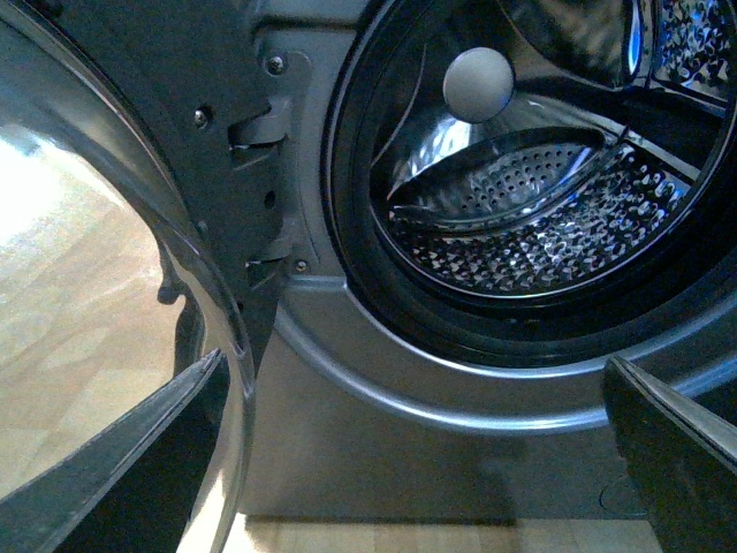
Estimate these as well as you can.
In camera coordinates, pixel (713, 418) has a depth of 77 millimeters.
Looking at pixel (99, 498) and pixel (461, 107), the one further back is pixel (461, 107).
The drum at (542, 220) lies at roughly 679 millimeters from the camera.
